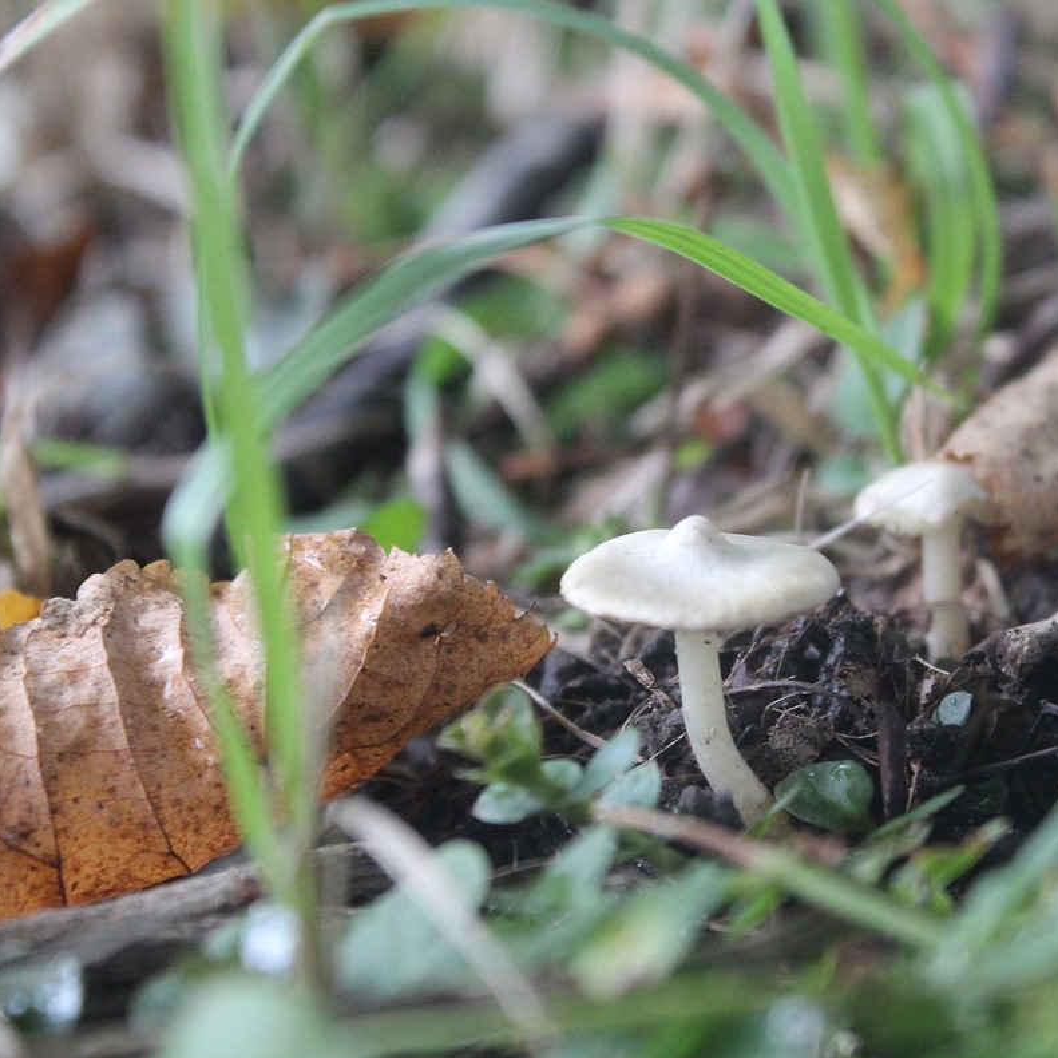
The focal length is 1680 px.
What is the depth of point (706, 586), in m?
0.160
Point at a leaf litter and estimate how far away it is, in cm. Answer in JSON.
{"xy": [145, 743], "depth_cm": 17.4}
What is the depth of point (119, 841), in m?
0.172
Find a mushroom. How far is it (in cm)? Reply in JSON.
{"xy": [698, 615], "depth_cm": 15.6}
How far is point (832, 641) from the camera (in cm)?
19.0
